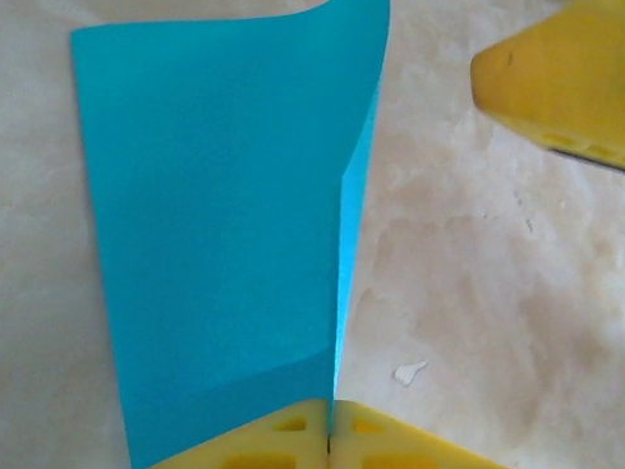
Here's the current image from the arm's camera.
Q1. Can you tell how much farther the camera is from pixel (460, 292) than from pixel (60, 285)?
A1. About 0.077m

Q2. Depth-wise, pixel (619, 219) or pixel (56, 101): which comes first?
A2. Pixel (56, 101)

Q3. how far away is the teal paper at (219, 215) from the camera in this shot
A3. About 0.142m

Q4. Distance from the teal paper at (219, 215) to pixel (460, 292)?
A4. About 0.103m

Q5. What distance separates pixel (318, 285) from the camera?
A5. About 0.149m

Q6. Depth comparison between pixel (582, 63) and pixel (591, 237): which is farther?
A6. Pixel (591, 237)

